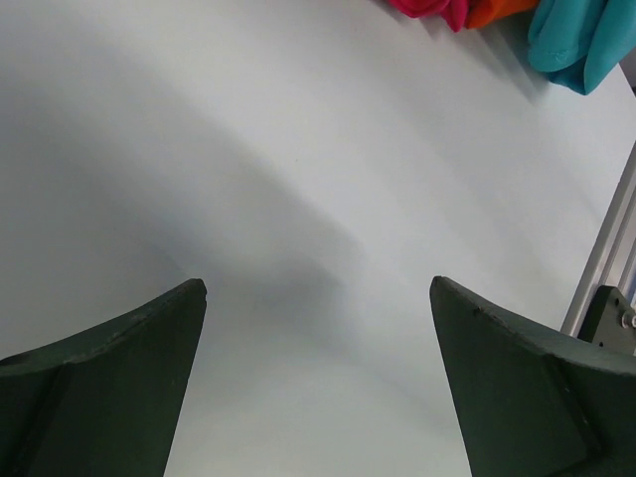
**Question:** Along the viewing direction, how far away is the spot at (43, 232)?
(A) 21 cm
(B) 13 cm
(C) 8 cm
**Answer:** (B) 13 cm

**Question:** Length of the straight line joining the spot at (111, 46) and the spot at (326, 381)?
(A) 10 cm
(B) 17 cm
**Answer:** (B) 17 cm

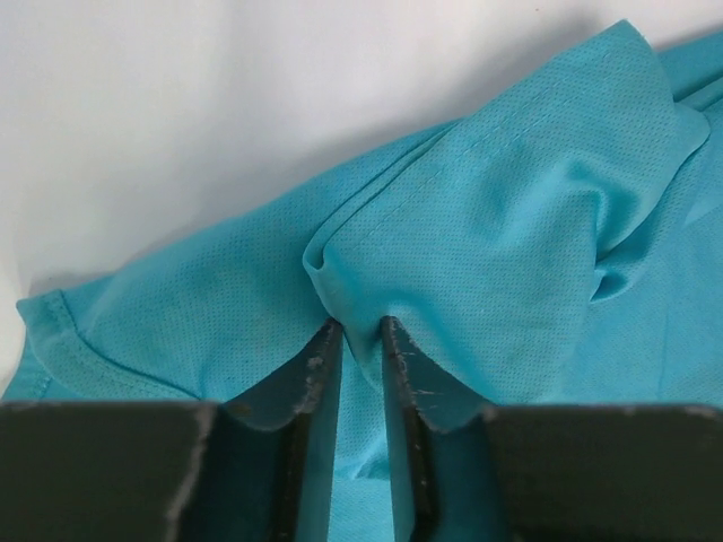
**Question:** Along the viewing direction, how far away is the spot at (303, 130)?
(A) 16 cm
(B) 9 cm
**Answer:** (A) 16 cm

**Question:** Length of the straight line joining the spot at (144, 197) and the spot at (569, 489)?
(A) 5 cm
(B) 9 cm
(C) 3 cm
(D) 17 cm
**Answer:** (D) 17 cm

